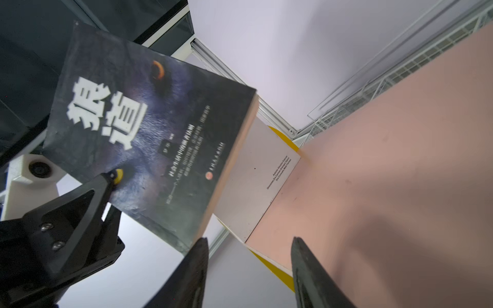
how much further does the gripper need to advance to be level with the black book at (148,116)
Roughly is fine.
approx. 10 centimeters
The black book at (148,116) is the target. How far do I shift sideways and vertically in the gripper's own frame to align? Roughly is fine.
left by 10 centimeters and up by 4 centimeters
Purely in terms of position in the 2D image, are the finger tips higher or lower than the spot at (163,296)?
higher
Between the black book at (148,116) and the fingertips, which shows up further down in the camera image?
the fingertips
